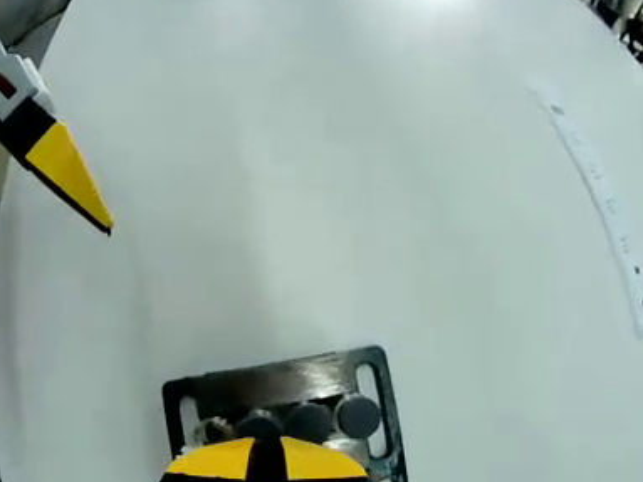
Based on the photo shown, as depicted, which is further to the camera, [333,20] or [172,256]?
[333,20]

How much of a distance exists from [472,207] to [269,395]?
0.693ft

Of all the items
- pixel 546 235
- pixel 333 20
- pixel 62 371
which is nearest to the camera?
pixel 62 371

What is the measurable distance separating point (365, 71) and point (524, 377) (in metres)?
0.30

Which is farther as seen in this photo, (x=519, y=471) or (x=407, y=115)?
(x=407, y=115)

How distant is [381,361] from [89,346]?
0.633 ft

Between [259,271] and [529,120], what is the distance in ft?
1.09

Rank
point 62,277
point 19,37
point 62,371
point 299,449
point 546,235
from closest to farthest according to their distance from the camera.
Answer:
point 299,449 < point 62,371 < point 62,277 < point 546,235 < point 19,37

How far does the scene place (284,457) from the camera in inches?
3.34

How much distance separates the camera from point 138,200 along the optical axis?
0.792 ft

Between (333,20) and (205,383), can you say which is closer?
(205,383)

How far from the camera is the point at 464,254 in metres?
0.25

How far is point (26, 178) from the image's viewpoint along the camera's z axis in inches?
9.42

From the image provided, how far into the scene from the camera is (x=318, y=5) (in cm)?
37.0

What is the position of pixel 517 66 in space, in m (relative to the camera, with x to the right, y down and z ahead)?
(0.265, -0.227, 0.374)

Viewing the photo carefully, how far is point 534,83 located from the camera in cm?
36.5

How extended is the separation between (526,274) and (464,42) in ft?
0.98

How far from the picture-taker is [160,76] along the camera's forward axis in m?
0.30

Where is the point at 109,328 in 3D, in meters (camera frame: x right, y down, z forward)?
(-0.139, 0.057, 0.201)

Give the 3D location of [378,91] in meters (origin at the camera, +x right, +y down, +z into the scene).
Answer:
(0.057, -0.139, 0.311)

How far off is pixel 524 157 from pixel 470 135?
0.204ft

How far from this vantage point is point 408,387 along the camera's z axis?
21.0 centimetres

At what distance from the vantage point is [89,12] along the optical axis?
1.164 feet
